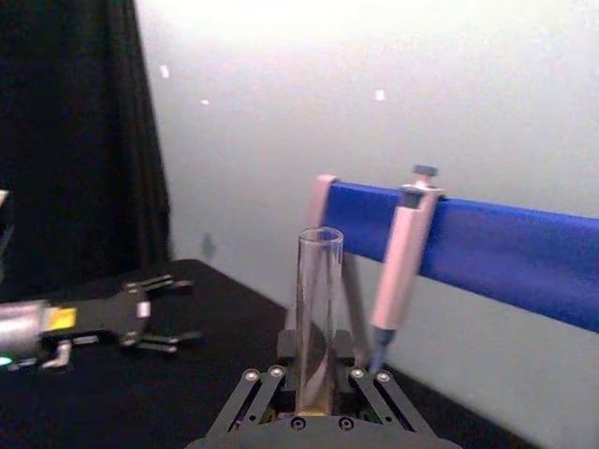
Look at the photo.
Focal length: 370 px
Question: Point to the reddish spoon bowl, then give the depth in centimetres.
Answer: I don't see the reddish spoon bowl anywhere in the frame.

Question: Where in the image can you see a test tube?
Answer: 317,310

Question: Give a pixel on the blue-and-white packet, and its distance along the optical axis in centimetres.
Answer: I don't see any blue-and-white packet in this image.

